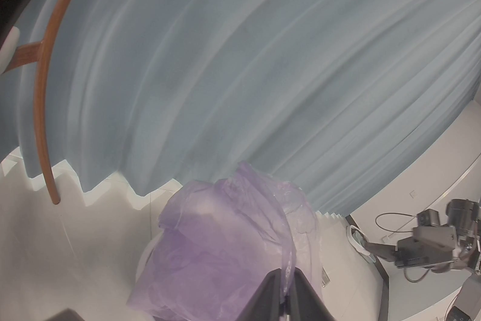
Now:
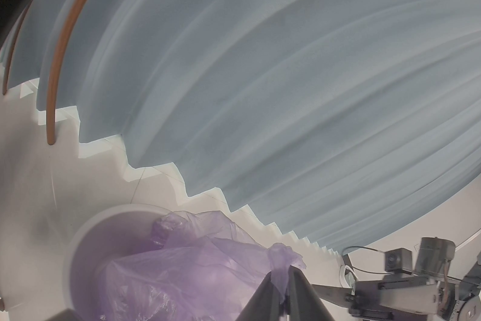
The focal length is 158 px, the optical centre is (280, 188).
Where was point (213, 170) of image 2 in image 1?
[214, 174]
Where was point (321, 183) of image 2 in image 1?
[309, 159]
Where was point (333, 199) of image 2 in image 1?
[324, 169]
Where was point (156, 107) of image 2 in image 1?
[149, 136]
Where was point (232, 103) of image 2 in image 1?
[215, 112]
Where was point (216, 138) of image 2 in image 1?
[209, 146]
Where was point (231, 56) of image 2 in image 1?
[204, 71]
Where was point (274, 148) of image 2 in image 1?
[261, 140]
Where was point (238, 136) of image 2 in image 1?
[228, 140]
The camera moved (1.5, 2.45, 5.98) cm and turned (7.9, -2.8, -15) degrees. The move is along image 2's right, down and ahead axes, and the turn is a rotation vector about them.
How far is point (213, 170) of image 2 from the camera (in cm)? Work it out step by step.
Same point in image 1: (214, 174)
Lens distortion: small
With the camera's turn undone = (214, 174) rotated by (-7.9, 2.8, 15) degrees = (226, 180)
Parallax in x = 226 - 213 = 13 px
Pixels from centre = 226 - 280 = -54 px
Depth = (focal length * move right - pixels from centre * move ahead) / parallax = (158 * 1.5 - (-54) * 5.98) / 13 = (237 - (-322.92)) / 13 = 559.92 / 13 = 43.1 cm
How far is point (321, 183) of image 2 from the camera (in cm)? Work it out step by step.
Same point in image 1: (309, 159)
Lens distortion: small
With the camera's turn undone = (309, 159) rotated by (-7.9, 2.8, 15) degrees = (320, 190)
Parallax in y = 190 - 183 = 7 px, too small to triangulate
Estimated depth ≈ 61.1 cm
